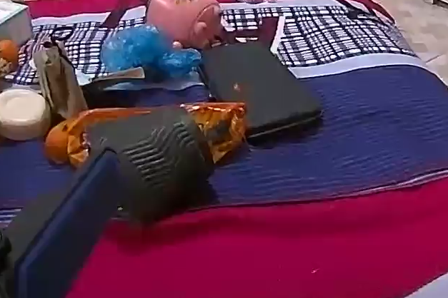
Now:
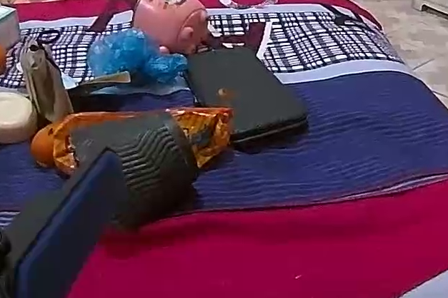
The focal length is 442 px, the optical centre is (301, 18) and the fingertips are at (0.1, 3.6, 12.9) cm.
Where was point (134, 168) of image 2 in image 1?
[149, 163]
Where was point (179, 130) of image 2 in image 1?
[195, 125]
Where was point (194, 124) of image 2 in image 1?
[209, 119]
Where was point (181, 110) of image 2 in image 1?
[196, 106]
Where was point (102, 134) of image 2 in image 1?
[117, 130]
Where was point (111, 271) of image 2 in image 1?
[126, 267]
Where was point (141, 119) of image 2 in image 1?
[156, 115]
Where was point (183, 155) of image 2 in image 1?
[199, 150]
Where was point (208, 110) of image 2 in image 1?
[224, 105]
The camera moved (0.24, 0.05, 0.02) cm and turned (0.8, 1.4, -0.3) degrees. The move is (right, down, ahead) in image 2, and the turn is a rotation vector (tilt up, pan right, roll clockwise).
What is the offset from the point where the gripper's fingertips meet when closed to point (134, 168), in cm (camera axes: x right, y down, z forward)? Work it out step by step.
Match in image 1: (149, 163)
Lens distortion: too large to triangulate
Estimated depth ≈ 25.0 cm
Right of the camera ≈ -10.4 cm
Down from the camera ≈ 9.4 cm
Offset = (right, down, depth) − fingertips = (-10.4, 9.4, 25.0) − (0.1, 3.6, 12.9) = (-10.5, 5.8, 12.1) cm
Is that point where the fingertips would close? no
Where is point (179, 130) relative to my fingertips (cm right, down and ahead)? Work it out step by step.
Match in image 1: (195, 125)
Lens distortion: small
Without the rotation = (195, 125) rotated by (-0.8, -1.4, 0.3) degrees = (183, 132)
Disparity in x = 183 − 179 = 4 px, too small to triangulate
Estimated depth ≈ 27.8 cm
Right of the camera ≈ -8.1 cm
Down from the camera ≈ 7.5 cm
Offset = (right, down, depth) − fingertips = (-8.1, 7.5, 27.8) − (0.1, 3.6, 12.9) = (-8.2, 3.9, 14.9) cm
Is that point where the fingertips would close? no
